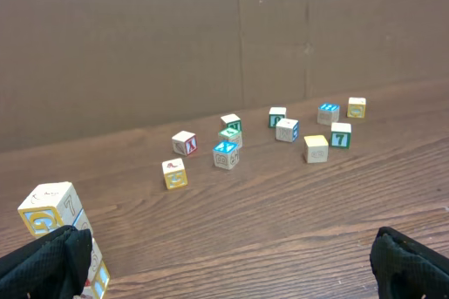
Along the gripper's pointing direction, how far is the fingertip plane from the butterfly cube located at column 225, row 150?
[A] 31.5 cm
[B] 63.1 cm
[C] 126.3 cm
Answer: [A] 31.5 cm
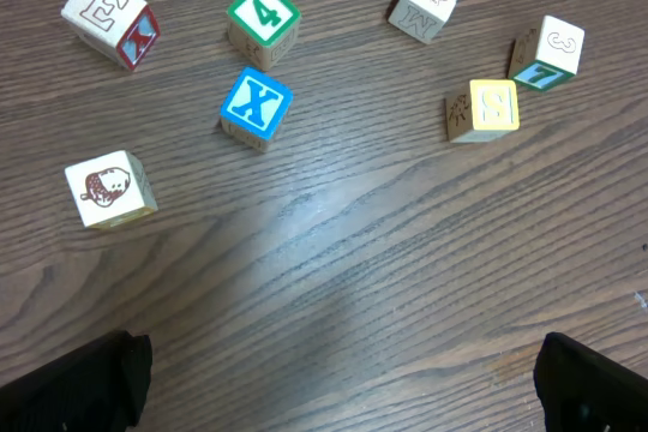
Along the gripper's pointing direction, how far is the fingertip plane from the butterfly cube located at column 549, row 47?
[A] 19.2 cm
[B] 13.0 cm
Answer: [A] 19.2 cm
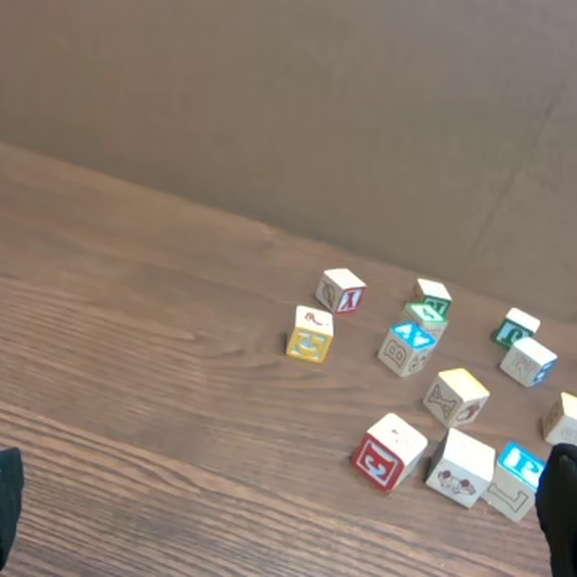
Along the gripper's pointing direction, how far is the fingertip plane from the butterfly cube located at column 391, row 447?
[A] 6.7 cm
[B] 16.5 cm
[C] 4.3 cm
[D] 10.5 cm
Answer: [B] 16.5 cm
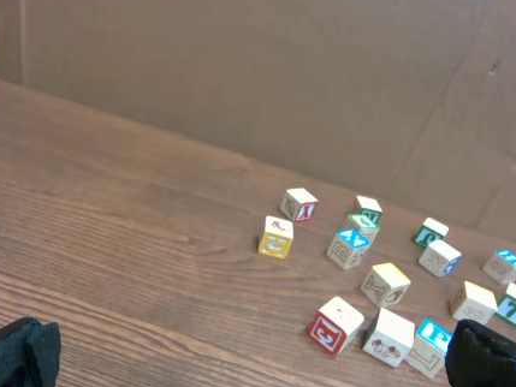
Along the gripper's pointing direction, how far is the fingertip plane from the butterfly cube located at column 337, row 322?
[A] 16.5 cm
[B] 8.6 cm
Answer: [A] 16.5 cm
